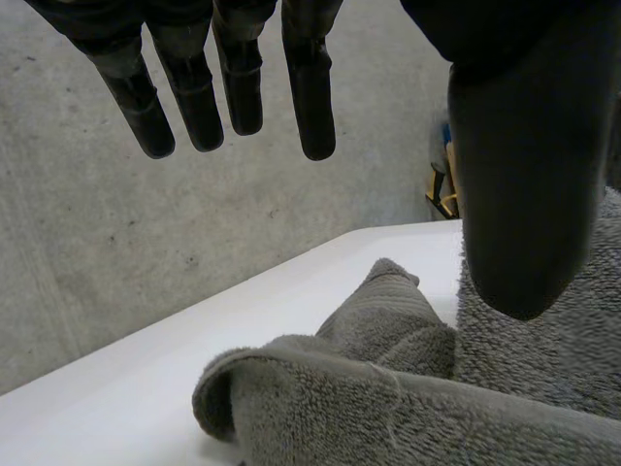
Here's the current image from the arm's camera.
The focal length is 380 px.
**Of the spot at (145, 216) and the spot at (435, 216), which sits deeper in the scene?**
spot at (435, 216)

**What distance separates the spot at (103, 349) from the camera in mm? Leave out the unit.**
558

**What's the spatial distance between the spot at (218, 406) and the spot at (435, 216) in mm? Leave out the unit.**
1122

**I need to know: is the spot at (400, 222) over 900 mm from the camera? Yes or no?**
Yes.

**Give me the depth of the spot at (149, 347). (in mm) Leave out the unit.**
519

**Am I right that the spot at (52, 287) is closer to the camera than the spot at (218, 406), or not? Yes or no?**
No.

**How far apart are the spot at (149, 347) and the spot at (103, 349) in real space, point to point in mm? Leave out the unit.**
96

